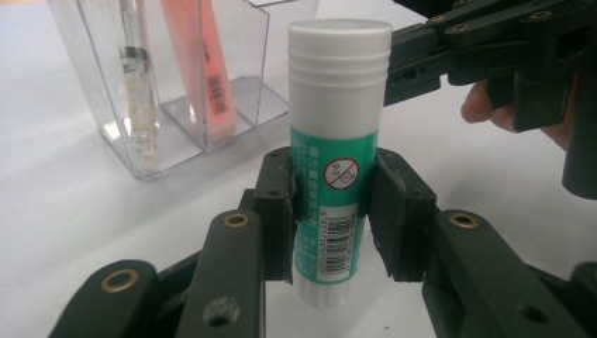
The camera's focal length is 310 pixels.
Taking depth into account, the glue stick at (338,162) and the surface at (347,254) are 3.7 centimeters apart.
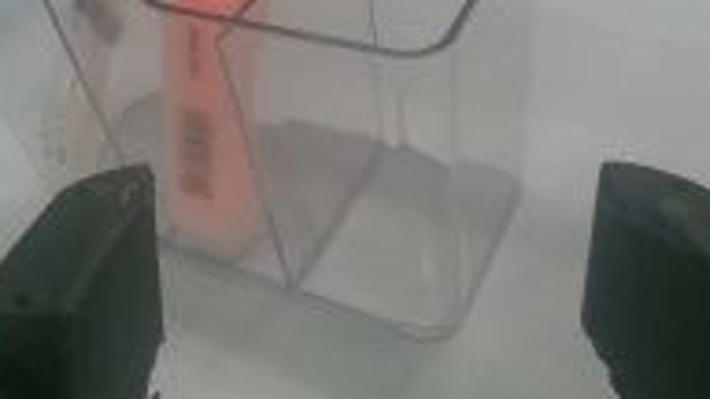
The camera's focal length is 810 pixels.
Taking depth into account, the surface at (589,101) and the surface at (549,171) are 3.2 centimeters apart.
